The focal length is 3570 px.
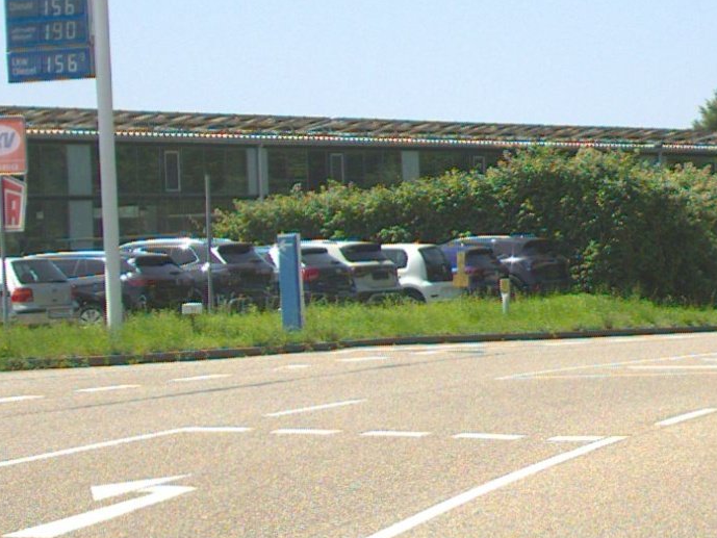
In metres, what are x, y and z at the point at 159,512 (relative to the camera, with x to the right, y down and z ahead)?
(-1.14, 1.40, 20.68)

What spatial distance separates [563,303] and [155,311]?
1517cm

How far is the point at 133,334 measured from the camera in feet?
163

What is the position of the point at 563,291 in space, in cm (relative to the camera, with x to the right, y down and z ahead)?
(400, 44, 6967)

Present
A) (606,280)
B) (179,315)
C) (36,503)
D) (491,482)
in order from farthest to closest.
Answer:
1. (606,280)
2. (179,315)
3. (491,482)
4. (36,503)

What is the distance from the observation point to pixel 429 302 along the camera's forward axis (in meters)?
61.9

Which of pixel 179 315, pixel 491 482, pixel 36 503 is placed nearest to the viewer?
pixel 36 503

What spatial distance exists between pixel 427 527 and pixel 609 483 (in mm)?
4017

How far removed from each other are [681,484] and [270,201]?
172ft

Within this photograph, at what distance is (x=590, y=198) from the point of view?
7217 centimetres

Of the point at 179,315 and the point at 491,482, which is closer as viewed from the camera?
the point at 491,482

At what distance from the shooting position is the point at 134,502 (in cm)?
2152

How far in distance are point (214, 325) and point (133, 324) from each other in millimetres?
2745

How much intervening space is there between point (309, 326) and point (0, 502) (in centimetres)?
3308

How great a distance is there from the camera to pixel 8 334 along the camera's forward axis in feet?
166

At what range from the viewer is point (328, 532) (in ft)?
63.8

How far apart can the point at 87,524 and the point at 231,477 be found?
13.3 ft

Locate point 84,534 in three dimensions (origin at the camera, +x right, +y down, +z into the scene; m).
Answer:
(-1.44, 1.39, 18.97)

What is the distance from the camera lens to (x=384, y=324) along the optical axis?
54.4 meters

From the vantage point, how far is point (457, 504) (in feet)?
71.6

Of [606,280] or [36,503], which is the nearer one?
[36,503]

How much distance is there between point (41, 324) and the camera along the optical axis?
50.8 metres
